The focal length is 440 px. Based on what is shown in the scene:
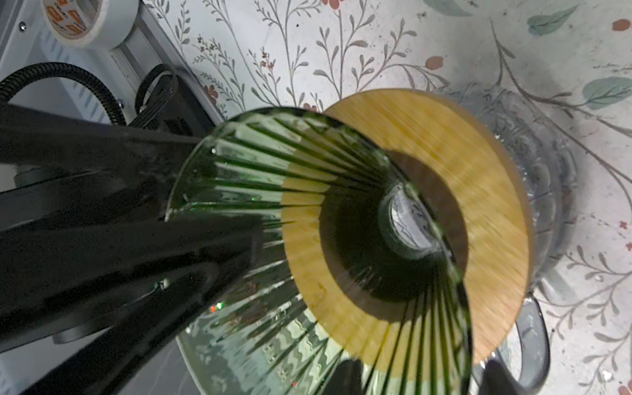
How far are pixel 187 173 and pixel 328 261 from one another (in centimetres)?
6.1

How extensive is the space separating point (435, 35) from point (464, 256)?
14.4 centimetres

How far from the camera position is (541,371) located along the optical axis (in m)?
0.24

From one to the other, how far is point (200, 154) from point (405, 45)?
0.16 meters

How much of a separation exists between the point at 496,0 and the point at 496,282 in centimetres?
15.1

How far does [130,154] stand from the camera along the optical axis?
0.435 ft

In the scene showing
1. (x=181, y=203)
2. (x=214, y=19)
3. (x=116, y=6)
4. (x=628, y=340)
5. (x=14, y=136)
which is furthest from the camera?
(x=116, y=6)

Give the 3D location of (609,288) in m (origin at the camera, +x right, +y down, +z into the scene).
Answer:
(0.153, 0.046, 0.212)

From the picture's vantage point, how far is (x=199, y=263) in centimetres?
11.5

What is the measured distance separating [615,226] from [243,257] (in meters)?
0.19

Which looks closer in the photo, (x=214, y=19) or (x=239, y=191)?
(x=239, y=191)

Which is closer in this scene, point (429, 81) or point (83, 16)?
point (429, 81)

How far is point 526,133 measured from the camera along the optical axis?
8.66 inches

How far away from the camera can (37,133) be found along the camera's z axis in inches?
4.68

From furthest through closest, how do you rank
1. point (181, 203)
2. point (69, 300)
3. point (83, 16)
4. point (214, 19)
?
point (83, 16) → point (214, 19) → point (181, 203) → point (69, 300)

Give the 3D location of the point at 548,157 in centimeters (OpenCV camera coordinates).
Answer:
(12.3, -1.9, 21.6)

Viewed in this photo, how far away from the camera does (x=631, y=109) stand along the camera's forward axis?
0.19m

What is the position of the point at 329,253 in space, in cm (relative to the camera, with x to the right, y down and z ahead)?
(0.7, 1.9, 17.6)

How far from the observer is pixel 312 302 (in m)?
0.18

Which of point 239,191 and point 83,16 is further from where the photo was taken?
point 83,16

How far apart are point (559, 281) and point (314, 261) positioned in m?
0.14

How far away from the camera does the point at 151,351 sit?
119 mm

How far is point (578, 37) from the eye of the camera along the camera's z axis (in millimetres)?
194
